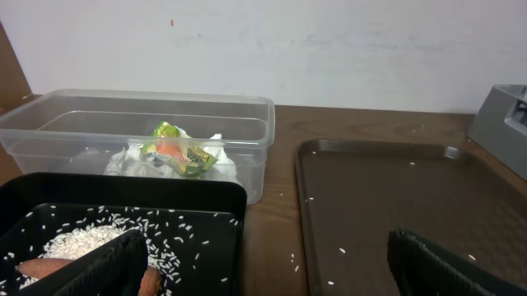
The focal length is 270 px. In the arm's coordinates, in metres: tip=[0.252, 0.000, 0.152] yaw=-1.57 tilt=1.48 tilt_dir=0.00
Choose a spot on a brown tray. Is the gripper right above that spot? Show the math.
Brown tray: at (381, 186)
Going straight down, the gripper lands: below the image
Gap right in the image ≈ 0.174 m
Gap up in the image ≈ 0.230 m
Image right, in the arm's axes = (cos(yaw), sin(yaw)) = (cos(-1.57), sin(-1.57)) = (0.001, -1.000)
Image up, in the arm's axes = (-sin(yaw), cos(yaw)) = (1.000, 0.001)
Move = gap right * image right + gap up * image up = 0.174 * (0.001, -1.000) + 0.230 * (1.000, 0.001) = (0.230, -0.174) m
Goal = tip + move = (0.252, 0.000) + (0.230, -0.174) = (0.482, -0.174) m
Distance to move = sqrt(0.230^2 + (-0.174)^2) = 0.288 m
Lined up (within 0.02 m)? 0.288 >= 0.02, so no
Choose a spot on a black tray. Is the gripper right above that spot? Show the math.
Black tray: at (43, 193)
Going straight down, the gripper lands: below the image
Gap right in the image ≈ -0.254 m
Gap up in the image ≈ 0.173 m
Image right, in the arm's axes = (cos(yaw), sin(yaw)) = (cos(-1.57), sin(-1.57)) = (0.001, -1.000)
Image up, in the arm's axes = (-sin(yaw), cos(yaw)) = (1.000, 0.001)
Move = gap right * image right + gap up * image up = -0.254 * (0.001, -1.000) + 0.173 * (1.000, 0.001) = (0.173, 0.254) m
Goal = tip + move = (0.252, 0.000) + (0.173, 0.254) = (0.425, 0.254) m
Distance to move = sqrt(0.173^2 + 0.254^2) = 0.307 m
Lined up (within 0.02 m)? 0.307 >= 0.02, so no
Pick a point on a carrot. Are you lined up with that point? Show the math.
Carrot: at (37, 268)
Going straight down, the gripper lands: below the image
Gap right in the image ≈ -0.186 m
Gap up in the image ≈ 0.074 m
Image right, in the arm's axes = (cos(yaw), sin(yaw)) = (cos(-1.57), sin(-1.57)) = (0.001, -1.000)
Image up, in the arm's axes = (-sin(yaw), cos(yaw)) = (1.000, 0.001)
Move = gap right * image right + gap up * image up = -0.186 * (0.001, -1.000) + 0.074 * (1.000, 0.001) = (0.074, 0.186) m
Goal = tip + move = (0.252, 0.000) + (0.074, 0.186) = (0.326, 0.186) m
Distance to move = sqrt(0.074^2 + 0.186^2) = 0.200 m
Lined up (within 0.02 m)? 0.200 >= 0.02, so no
